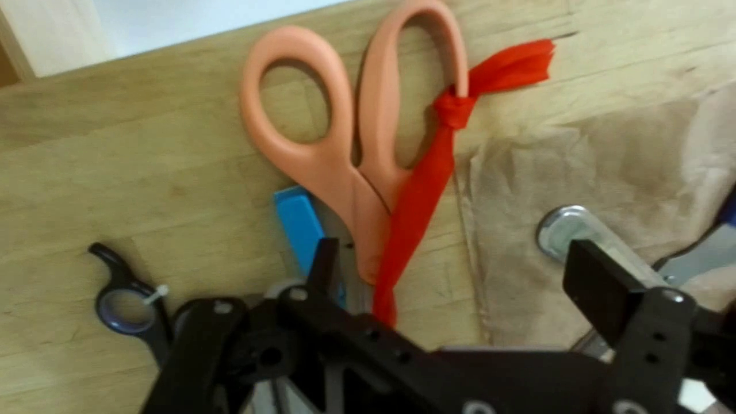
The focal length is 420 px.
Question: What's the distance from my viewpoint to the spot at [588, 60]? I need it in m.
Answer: 0.160 m

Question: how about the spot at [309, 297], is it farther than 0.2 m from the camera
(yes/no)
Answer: no

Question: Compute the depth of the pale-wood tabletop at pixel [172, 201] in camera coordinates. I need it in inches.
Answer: 7.0 in

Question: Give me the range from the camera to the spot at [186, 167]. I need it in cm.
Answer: 17.1 cm

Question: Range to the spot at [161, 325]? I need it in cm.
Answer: 19.5 cm

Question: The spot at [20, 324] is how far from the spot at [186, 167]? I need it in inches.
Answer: 4.7 in

